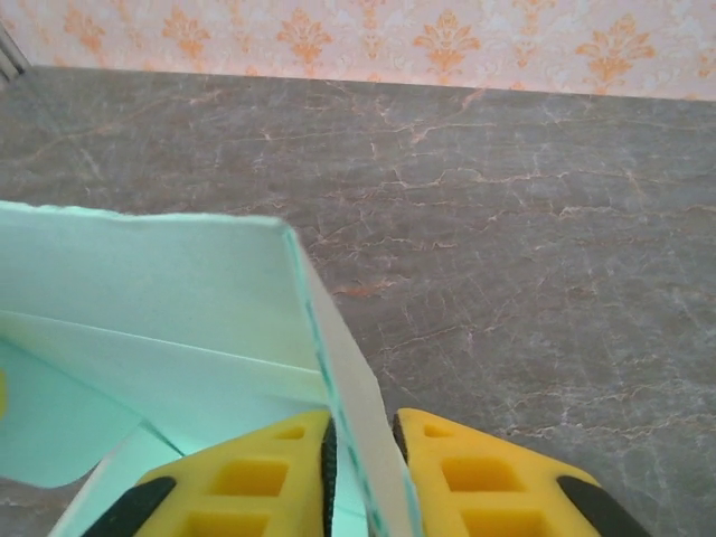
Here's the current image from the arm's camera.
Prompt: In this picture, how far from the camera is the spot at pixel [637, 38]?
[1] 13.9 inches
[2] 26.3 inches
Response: 1

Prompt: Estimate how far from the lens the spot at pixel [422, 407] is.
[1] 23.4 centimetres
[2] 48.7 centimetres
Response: 1

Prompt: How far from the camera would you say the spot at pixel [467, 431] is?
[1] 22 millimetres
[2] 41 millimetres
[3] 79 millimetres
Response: 3

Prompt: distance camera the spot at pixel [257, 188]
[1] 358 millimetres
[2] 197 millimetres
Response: 1

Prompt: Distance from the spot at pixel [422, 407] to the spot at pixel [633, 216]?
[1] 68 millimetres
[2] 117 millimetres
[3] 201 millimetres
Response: 3

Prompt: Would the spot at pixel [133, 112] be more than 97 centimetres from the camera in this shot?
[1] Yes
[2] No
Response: 2

